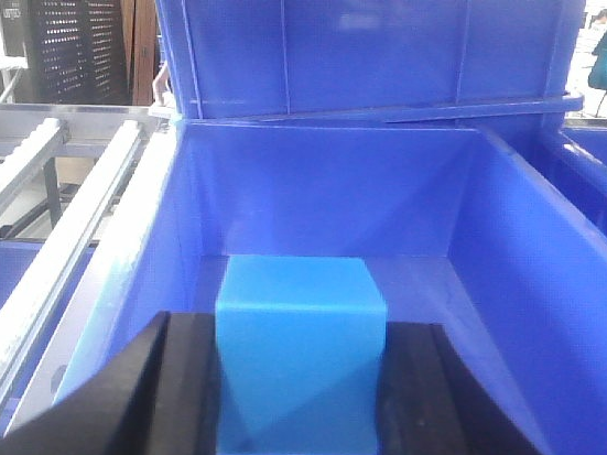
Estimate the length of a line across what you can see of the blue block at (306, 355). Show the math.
Real size ≈ 3.2 cm
Opposite edges: (220, 353), (379, 357)
Size in the image = √((379 - 220)² + (357 - 353)²) = 159 px
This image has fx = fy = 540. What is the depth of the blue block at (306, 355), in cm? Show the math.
Depth = focal length × real size / size in the image = 540 × 3.2 / 159 = 10.9 cm
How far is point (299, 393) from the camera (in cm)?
11.5
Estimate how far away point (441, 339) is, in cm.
10.8
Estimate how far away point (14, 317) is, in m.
0.573
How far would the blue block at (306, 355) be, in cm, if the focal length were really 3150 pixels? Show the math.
Depth = focal length × real size / size in the image = 3150 × 3.2 / 159 = 63.4 cm
